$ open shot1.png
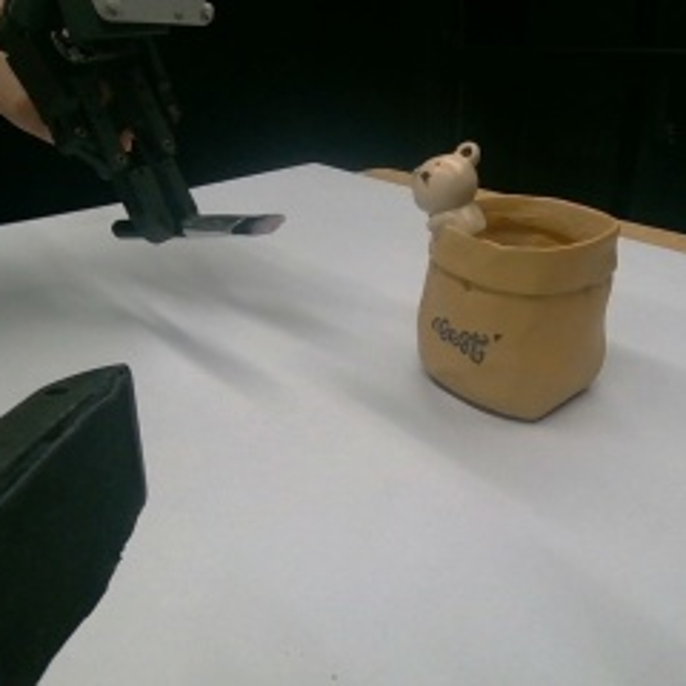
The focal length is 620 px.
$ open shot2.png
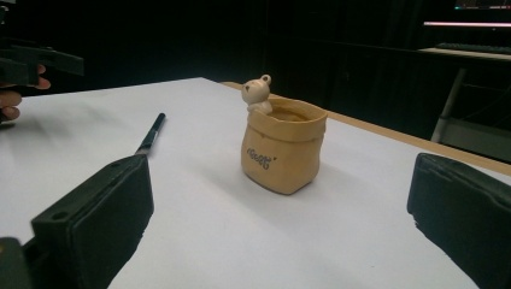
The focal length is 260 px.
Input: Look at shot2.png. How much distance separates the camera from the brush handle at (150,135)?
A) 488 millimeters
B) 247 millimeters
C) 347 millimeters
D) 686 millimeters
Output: C)
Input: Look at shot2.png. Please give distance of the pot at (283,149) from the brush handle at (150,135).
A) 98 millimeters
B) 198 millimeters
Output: B)
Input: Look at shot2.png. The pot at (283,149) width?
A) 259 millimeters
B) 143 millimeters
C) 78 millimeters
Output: C)
